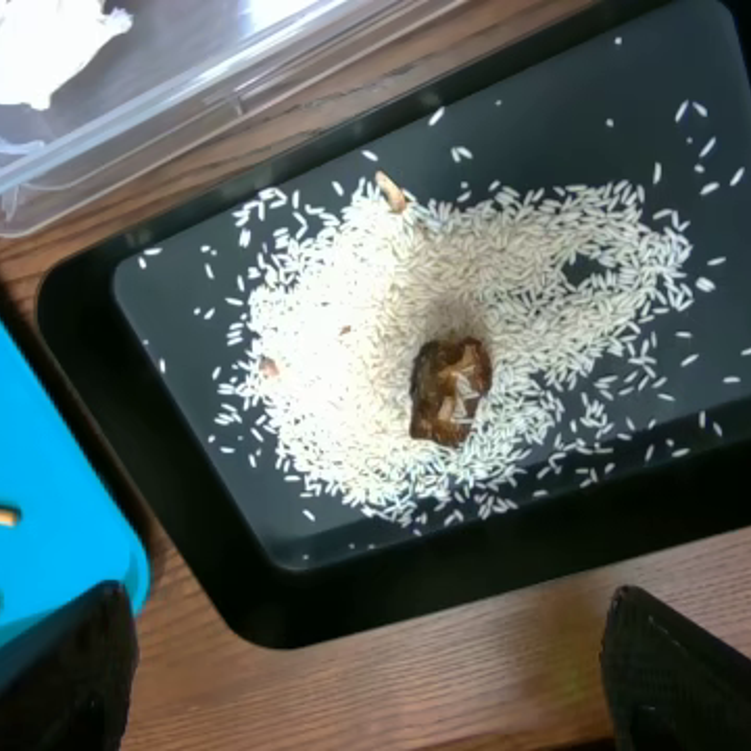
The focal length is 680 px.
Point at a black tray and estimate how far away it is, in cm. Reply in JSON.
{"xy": [309, 583], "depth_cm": 32.3}
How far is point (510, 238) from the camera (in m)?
0.25
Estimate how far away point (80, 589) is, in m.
0.35
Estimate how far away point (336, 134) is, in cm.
24.5
